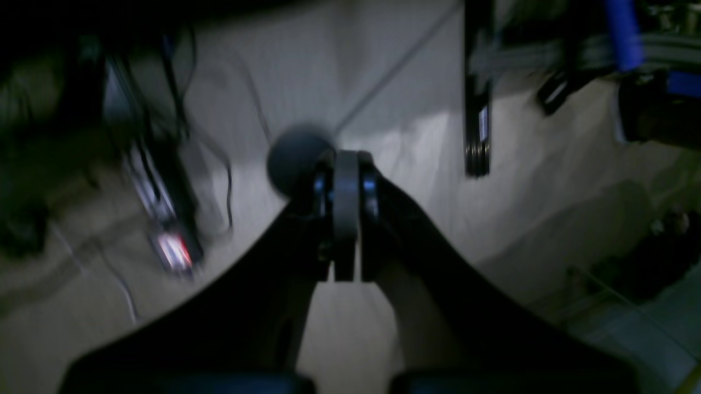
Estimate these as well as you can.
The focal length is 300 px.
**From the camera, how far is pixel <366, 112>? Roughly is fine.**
Roughly 76 centimeters from the viewpoint.

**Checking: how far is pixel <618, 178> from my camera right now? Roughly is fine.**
About 117 centimeters.

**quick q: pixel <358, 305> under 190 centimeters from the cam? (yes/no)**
yes

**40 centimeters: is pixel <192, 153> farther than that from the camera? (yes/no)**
yes

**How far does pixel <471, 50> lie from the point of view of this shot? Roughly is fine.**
Approximately 76 centimeters.

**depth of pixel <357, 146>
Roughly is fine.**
Close to 78 centimeters.

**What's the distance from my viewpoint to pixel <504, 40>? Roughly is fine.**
71 centimeters or so.

